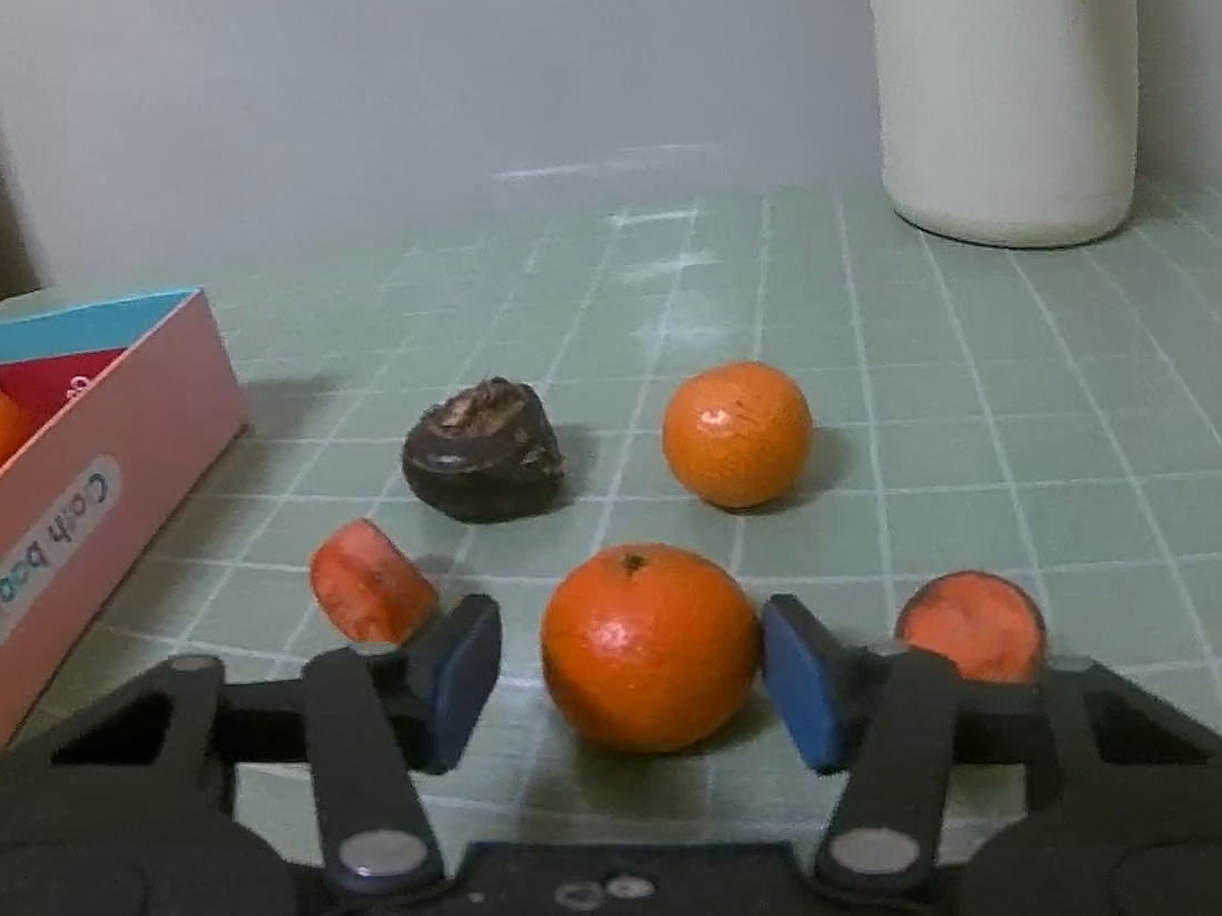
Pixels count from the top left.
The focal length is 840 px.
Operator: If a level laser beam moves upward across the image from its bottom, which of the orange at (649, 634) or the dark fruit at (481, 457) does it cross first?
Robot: The orange
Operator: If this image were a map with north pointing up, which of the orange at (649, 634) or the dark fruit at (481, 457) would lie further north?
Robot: The dark fruit
